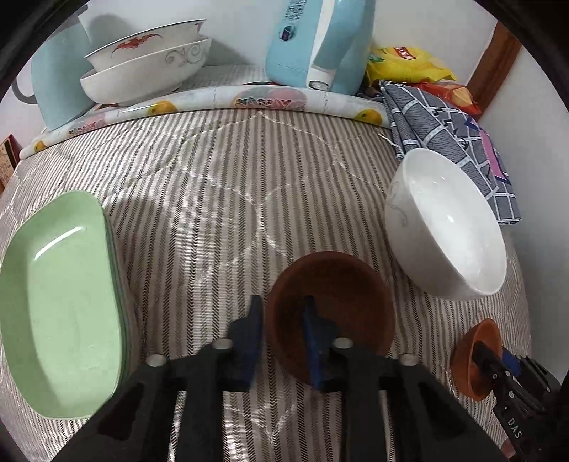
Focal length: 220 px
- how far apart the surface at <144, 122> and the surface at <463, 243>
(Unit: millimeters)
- The distance is about 357 mm.
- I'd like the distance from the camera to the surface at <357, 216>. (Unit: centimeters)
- Estimated at 16.9 cm.
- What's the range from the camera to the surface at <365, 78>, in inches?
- It's about 9.6 in away.
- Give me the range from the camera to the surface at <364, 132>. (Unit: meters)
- About 0.227 m from the camera.
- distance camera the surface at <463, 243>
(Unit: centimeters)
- The surface at <463, 243> sits about 14.7 cm away.
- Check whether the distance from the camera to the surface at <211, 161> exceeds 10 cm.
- yes
